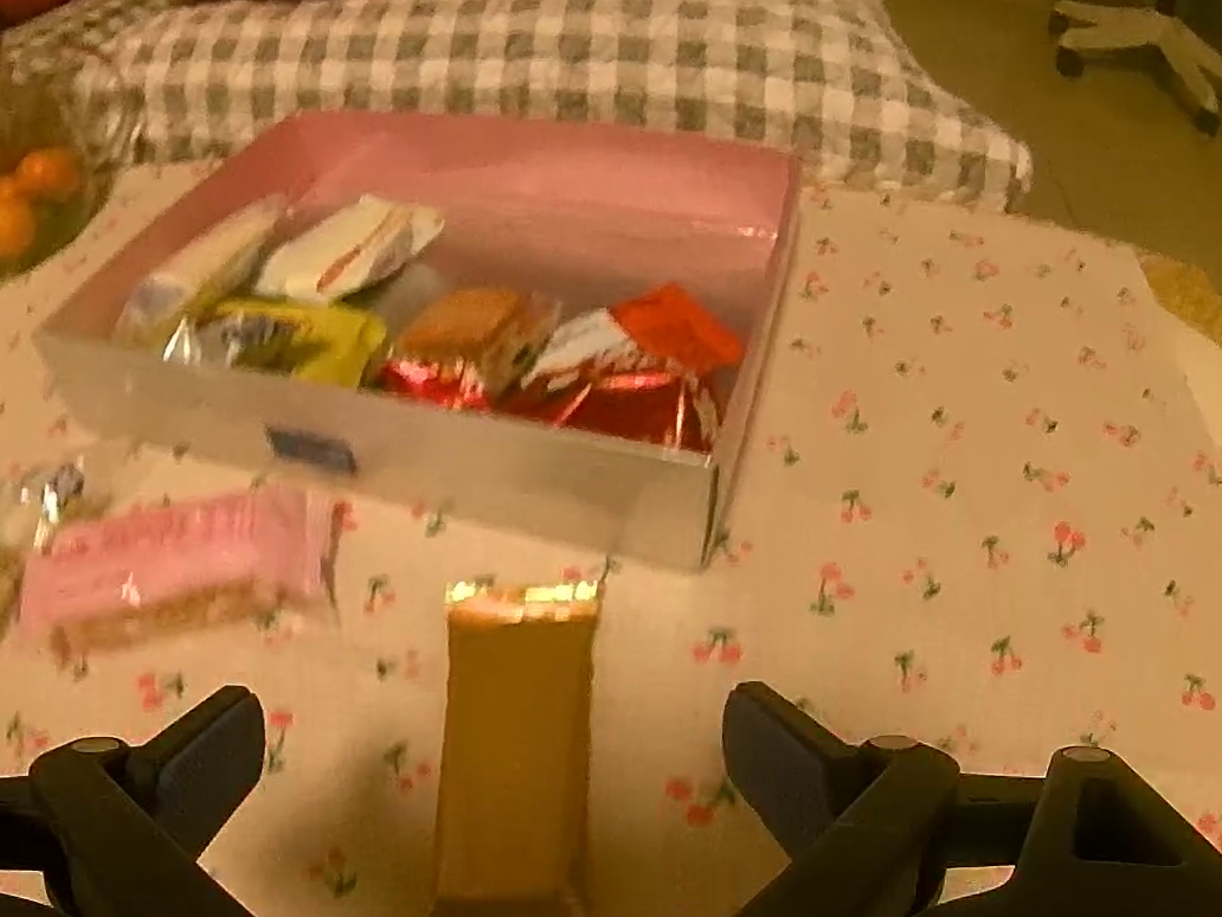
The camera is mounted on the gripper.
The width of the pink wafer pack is 38 mm.
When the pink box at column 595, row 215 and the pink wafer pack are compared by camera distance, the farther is the pink box.
